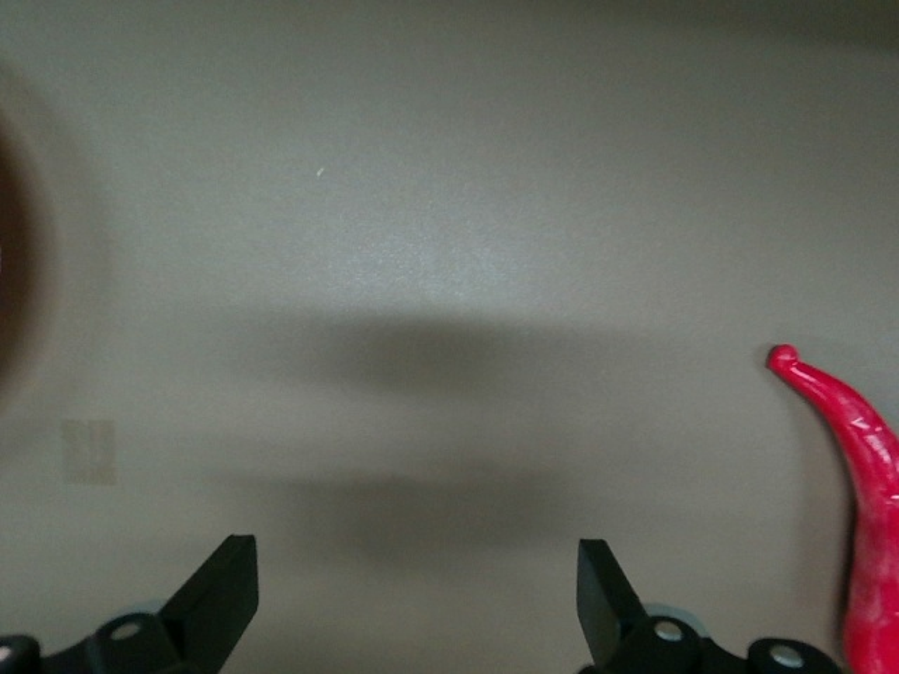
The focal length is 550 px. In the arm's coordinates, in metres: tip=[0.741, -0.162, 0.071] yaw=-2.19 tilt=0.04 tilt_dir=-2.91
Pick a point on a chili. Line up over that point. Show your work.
Chili: pixel (864, 464)
Where the gripper would land: (425, 463)
Error right in the image ≈ 0.190 m
Error up in the image ≈ -0.001 m
Image right, in the arm's axes = (cos(yaw), sin(yaw)) = (cos(-2.19), sin(-2.19)) = (-0.580, -0.814)
Image up, in the arm's axes = (-sin(yaw), cos(yaw)) = (0.814, -0.580)
Move = error right × image right + error up × image up = 0.190 × (-0.580, -0.814) + (-0.001) × (0.814, -0.580) = (-0.111, -0.154) m
Target = tip + move = (0.741, -0.162) + (-0.111, -0.154) = (0.630, -0.316) m
Length of the move = √((-0.111)² + (-0.154)²) = 0.190 m
Lined up before moving (within 0.02 m)? 0.190 ≥ 0.02, so no
